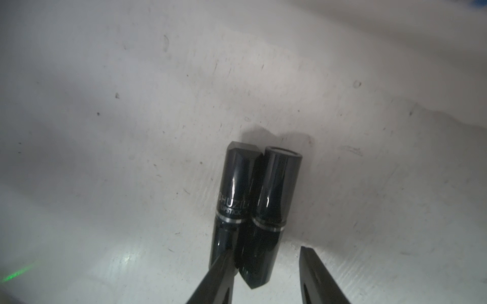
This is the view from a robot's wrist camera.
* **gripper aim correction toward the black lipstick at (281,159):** Right 0.01 meters, then up 0.05 meters.
